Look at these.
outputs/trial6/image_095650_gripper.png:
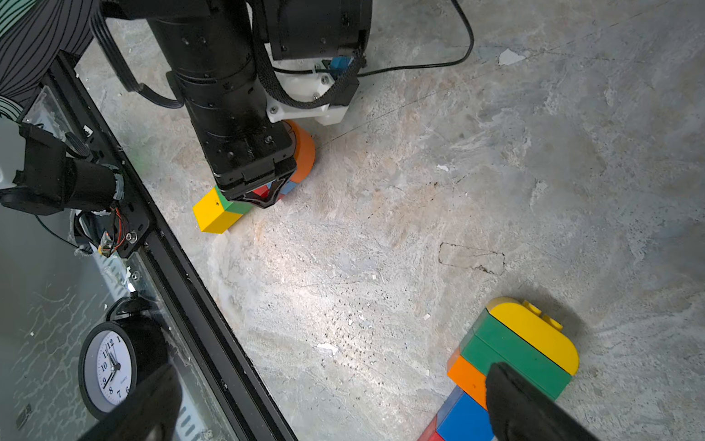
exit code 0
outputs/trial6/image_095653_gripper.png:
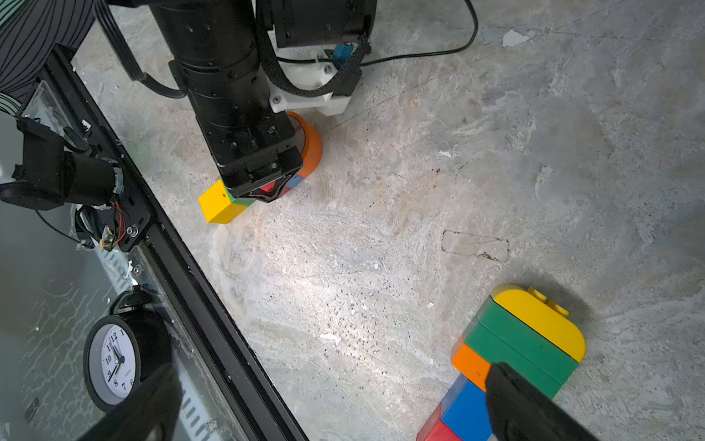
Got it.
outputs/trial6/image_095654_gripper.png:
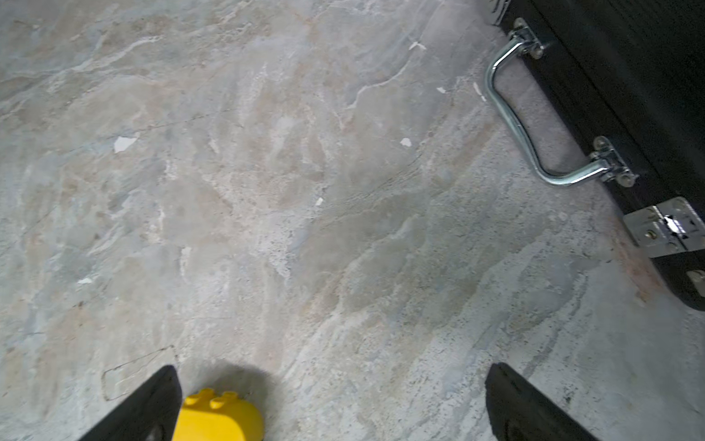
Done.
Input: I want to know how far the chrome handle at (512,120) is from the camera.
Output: Approximately 252 millimeters.
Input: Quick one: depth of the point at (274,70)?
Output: The camera is 274 millimeters from the point at (274,70).
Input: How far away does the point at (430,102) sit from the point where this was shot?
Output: I'd estimate 263 millimeters.
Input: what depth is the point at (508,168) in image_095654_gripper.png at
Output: Estimated at 247 millimeters.
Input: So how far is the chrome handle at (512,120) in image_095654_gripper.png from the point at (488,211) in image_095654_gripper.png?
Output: Somewhere around 73 millimeters.
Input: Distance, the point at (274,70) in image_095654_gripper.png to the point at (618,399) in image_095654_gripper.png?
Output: Roughly 335 millimeters.
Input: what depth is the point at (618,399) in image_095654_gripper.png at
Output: 207 millimeters.
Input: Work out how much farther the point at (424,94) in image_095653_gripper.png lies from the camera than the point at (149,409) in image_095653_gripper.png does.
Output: Approximately 228 millimeters.
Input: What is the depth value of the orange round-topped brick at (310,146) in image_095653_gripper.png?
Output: Estimated at 312 millimeters.
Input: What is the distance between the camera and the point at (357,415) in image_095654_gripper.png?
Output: The camera is 203 millimeters from the point at (357,415) in image_095654_gripper.png.
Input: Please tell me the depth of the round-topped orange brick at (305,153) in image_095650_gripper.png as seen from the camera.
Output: That's 316 millimeters.
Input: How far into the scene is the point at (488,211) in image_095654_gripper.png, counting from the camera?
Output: The depth is 238 millimeters.
